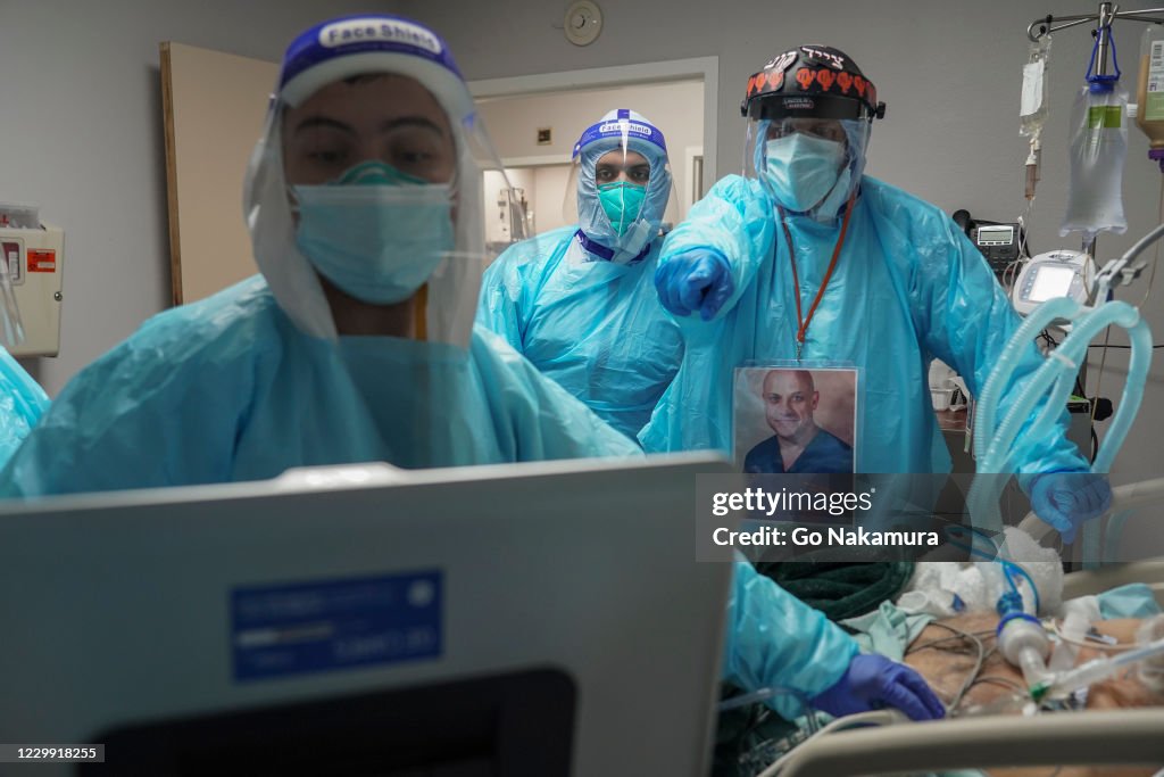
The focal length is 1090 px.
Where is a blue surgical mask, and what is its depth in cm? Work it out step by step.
Position in the image: (375, 232)
Endpoints: (298, 225), (454, 238)
Size in the image = √((454 - 298)² + (238 - 225)²) = 157 px
True size ≈ 15.6 cm
Distance from the camera = focal length × true size / size in the image = 1090 × 15.6 / 157 = 108.3 cm
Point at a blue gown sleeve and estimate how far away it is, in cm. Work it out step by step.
Position in the image: (982, 337)
Endpoints: (929, 225), (1057, 470)
Size in the image = √((1057 - 929)² + (470 - 225)²) = 276 px
True size ≈ 44.2 cm
Distance from the camera = focal length × true size / size in the image = 1090 × 44.2 / 276 = 174.6 cm
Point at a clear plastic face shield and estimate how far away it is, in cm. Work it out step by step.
Position in the image: (373, 180)
Endpoints: (356, 18), (417, 338)
Size in the image = √((417 - 356)² + (338 - 18)²) = 326 px
True size ≈ 32.5 cm
Distance from the camera = focal length × true size / size in the image = 1090 × 32.5 / 326 = 108.7 cm
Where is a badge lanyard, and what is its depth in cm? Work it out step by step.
Position in the image: (826, 275)
Endpoints: (796, 360), (855, 189)
Size in the image = √((855 - 796)² + (360 - 189)²) = 181 px
True size ≈ 30.1 cm
Distance from the camera = focal length × true size / size in the image = 1090 × 30.1 / 181 = 181.3 cm
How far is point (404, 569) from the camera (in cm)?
68.0
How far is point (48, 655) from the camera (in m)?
0.658
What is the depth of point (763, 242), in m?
1.855
